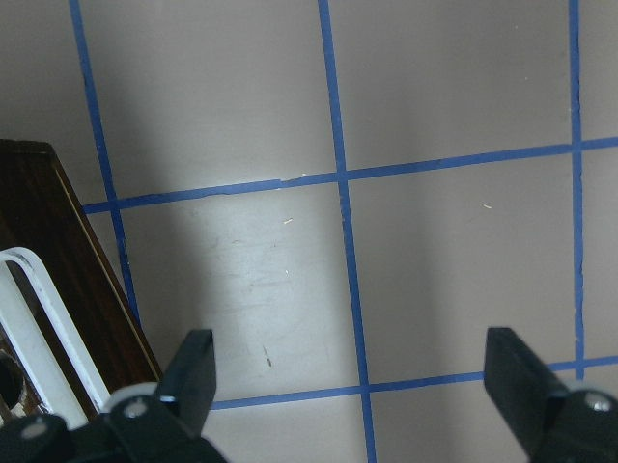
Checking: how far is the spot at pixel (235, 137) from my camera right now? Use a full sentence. Measured from the camera, the spot at pixel (235, 137) is 17.8 inches away.
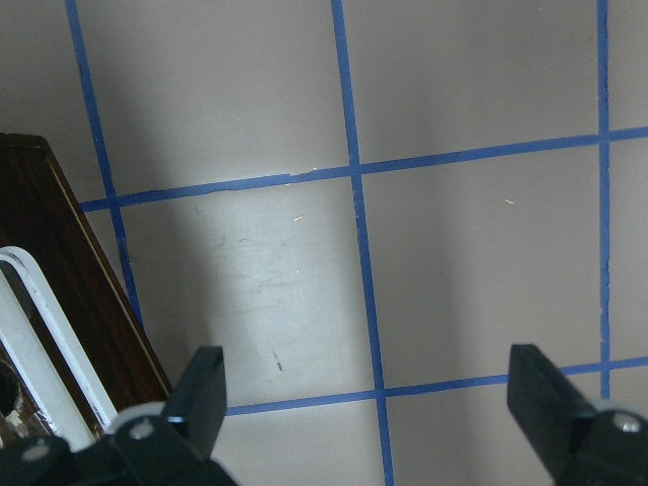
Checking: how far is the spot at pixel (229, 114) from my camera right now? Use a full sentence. Measured from the camera, the spot at pixel (229, 114) is 17.4 inches away.
